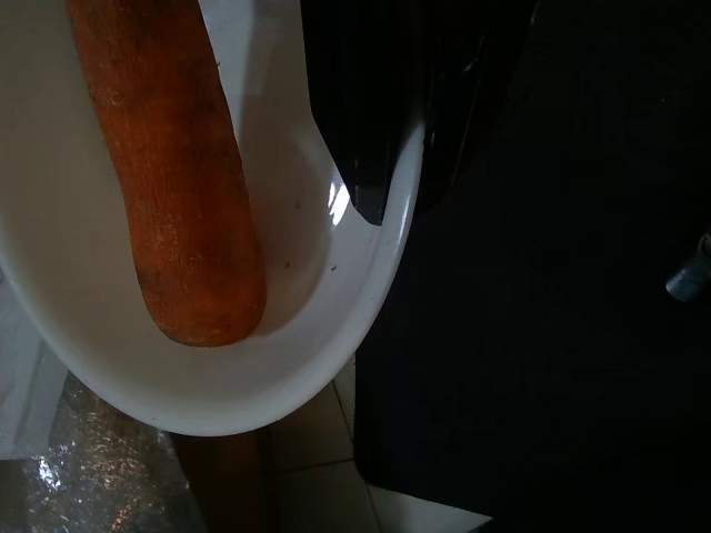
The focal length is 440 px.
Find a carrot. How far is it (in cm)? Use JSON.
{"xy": [177, 177], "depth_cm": 10.1}
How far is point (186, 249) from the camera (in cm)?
10.4
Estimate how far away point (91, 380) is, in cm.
11.4
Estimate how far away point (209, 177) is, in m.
0.104
